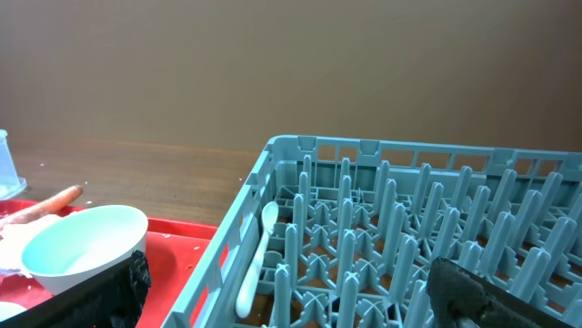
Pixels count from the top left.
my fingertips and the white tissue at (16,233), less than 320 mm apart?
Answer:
No
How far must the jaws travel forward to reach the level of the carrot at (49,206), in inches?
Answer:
10.4 in or so.
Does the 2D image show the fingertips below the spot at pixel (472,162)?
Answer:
Yes.
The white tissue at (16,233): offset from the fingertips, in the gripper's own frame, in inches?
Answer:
Shift 12.6 in to the left, 5.8 in down and 8.0 in forward.
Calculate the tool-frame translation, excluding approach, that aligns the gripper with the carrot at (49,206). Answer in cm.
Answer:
To center the carrot at (49,206) on the tool axis, the gripper moves 32.9 cm to the left and 14.9 cm down.
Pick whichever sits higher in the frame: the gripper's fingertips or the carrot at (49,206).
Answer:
The carrot at (49,206) is higher in the frame.
